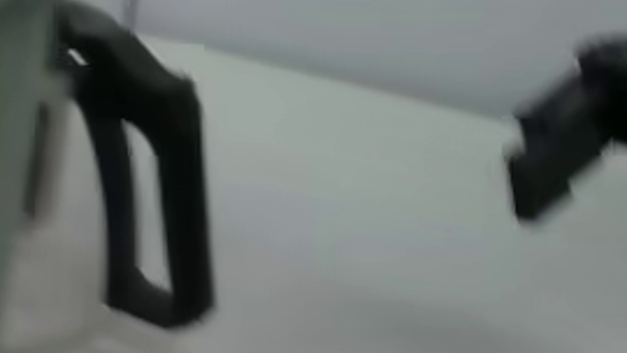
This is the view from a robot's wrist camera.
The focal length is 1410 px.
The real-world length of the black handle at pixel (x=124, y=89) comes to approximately 11 cm.
